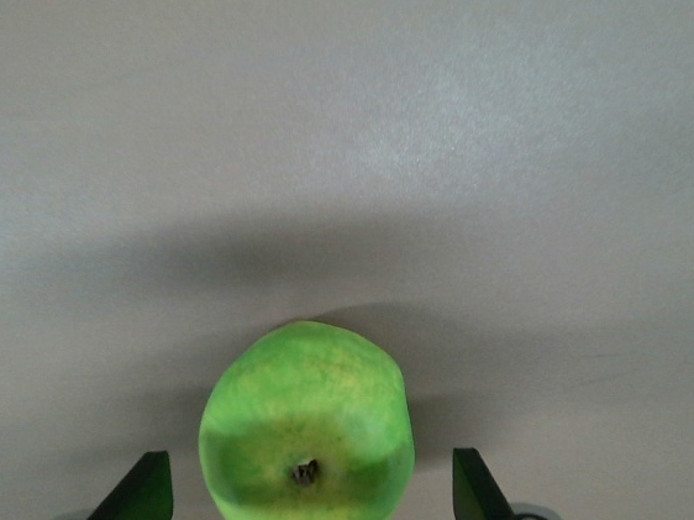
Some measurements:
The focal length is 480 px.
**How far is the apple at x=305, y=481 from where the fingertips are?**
1.5 centimetres

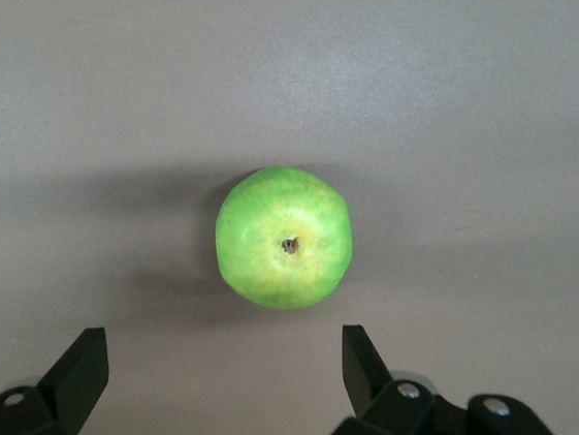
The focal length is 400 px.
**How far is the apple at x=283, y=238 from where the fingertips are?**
5.7 centimetres

